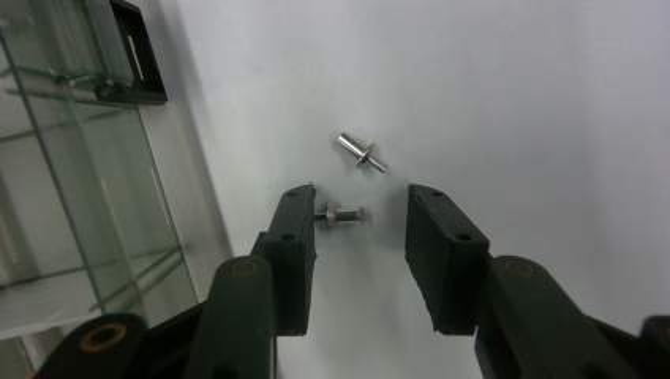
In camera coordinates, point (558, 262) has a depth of 4.5 inches.
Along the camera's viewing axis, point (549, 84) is 4.1 inches out.
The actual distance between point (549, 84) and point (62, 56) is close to 5.0 inches.
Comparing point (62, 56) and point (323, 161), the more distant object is point (323, 161).
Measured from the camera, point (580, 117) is 4.2 inches away.
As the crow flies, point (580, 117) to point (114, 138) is 5.7 inches.
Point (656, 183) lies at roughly 4.3 inches from the camera.
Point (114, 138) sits 4.1 inches from the camera.
